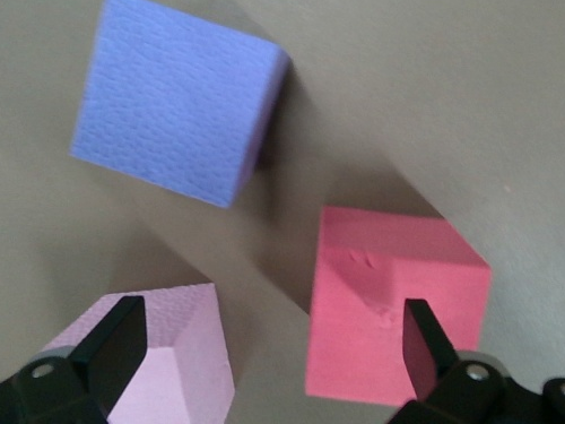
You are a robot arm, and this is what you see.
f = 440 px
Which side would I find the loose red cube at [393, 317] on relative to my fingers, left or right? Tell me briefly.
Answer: To line up with the loose red cube at [393, 317], the gripper must shift right.
